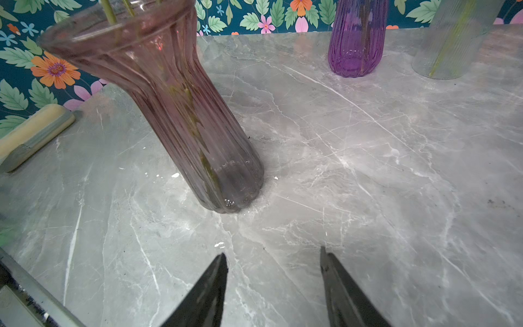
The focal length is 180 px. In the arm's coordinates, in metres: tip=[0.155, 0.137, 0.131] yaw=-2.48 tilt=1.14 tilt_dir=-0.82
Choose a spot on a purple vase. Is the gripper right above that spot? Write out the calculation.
Purple vase: at (356, 42)
Spot straight below the gripper: (295, 287)
Error right in the picture ≈ 0.150 m
Error up in the picture ≈ 0.355 m
Picture right, in the arm's axes = (cos(yaw), sin(yaw)) = (cos(-2.48), sin(-2.48)) = (-0.789, -0.614)
Picture up, in the arm's axes = (-sin(yaw), cos(yaw)) = (0.614, -0.789)
Move = error right × picture right + error up × picture up = 0.150 × (-0.789, -0.614) + 0.355 × (0.614, -0.789) = (0.100, -0.372) m
New position = tip + move = (0.155, 0.137) + (0.100, -0.372) = (0.255, -0.235) m
Length of the move = √(0.100² + (-0.372)²) = 0.385 m
Lined up (within 0.02 m)? 0.385 ≥ 0.02, so no
